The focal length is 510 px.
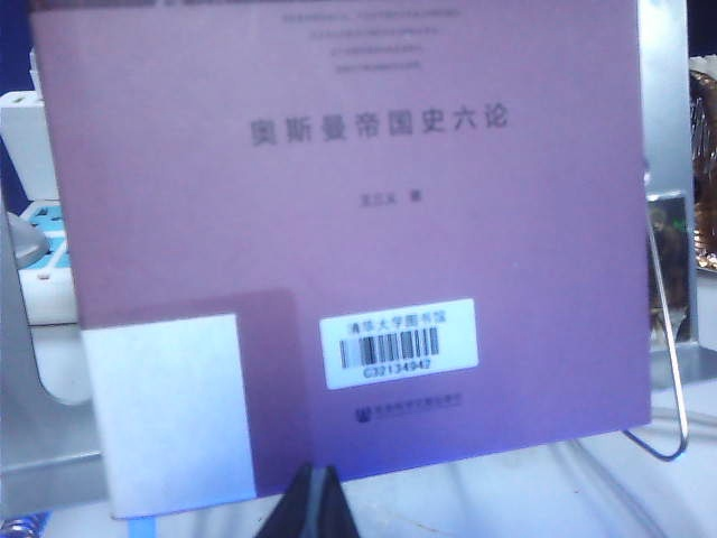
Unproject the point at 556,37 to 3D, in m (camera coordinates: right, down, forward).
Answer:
(0.046, -0.058, 0.126)

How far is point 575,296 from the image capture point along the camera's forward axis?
0.131 metres

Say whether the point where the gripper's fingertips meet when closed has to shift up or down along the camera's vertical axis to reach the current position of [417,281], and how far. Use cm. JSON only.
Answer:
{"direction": "up", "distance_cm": 3.5}

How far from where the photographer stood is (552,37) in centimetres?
12.6

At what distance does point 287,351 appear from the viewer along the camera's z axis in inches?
4.78

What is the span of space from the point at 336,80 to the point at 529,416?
9.6cm

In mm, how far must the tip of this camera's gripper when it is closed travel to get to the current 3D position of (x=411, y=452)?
39

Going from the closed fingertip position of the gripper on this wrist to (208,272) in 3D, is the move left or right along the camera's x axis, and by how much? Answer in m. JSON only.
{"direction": "left", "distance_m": 0.028}

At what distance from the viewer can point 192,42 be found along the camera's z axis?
0.375ft

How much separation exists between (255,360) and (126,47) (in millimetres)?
75

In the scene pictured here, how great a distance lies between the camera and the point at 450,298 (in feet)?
0.414

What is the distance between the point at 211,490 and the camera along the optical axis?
121mm

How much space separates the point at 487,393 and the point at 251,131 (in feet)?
0.283

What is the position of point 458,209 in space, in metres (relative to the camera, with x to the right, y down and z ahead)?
(0.022, -0.015, 0.125)

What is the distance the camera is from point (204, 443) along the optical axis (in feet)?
0.393

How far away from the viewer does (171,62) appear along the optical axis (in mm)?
114

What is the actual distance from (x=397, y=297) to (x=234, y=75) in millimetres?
64

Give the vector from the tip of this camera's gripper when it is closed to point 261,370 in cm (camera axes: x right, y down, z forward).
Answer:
(-1.6, -1.4, 2.6)

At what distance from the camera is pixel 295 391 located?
12.2 centimetres

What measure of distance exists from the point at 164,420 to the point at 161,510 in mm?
21

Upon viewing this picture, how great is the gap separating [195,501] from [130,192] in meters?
0.073

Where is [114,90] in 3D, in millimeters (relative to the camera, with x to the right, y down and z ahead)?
(-56, -40, 113)
